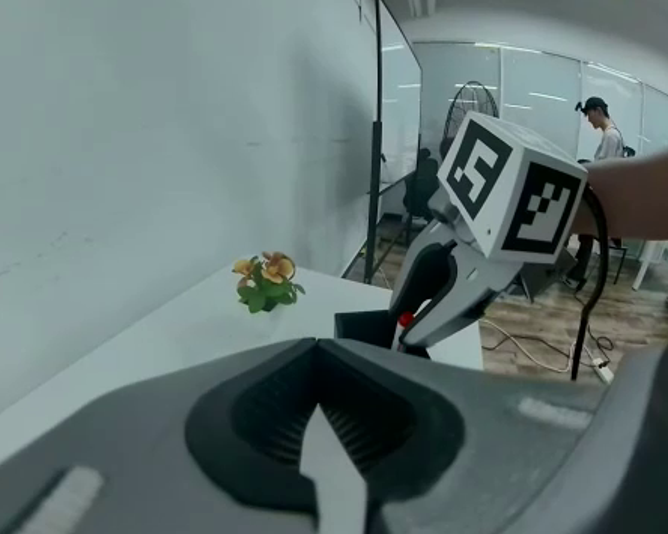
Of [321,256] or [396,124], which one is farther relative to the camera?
[321,256]

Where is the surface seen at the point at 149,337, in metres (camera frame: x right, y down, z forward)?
(-0.331, 0.144, 0.341)

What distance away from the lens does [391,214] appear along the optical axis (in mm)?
3076

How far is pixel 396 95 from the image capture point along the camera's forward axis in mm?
913

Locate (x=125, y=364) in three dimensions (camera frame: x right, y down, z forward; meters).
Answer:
(-0.336, 0.180, 0.283)

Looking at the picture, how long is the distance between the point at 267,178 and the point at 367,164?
132.0 centimetres

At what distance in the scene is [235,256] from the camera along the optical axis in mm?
649

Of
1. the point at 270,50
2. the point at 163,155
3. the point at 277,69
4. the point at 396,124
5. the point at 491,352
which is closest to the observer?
the point at 163,155

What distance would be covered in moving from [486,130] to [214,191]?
1.919 ft

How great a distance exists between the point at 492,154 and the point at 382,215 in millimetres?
3043

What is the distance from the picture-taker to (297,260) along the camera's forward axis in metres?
1.029

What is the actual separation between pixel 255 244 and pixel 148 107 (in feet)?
1.650

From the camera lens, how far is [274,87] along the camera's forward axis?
592 mm

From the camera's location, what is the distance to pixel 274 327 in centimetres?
41.2

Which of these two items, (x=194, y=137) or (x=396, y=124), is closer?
(x=194, y=137)

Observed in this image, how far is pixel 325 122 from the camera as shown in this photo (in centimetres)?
97.2

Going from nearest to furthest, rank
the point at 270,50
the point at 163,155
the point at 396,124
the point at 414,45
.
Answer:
the point at 163,155
the point at 270,50
the point at 396,124
the point at 414,45

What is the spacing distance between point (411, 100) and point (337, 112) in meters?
0.588

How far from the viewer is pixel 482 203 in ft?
0.383

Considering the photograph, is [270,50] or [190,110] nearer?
[190,110]

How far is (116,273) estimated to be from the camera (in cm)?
33.1

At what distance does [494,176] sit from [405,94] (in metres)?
1.392

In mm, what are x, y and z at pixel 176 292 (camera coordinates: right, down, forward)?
(-374, 74, 478)
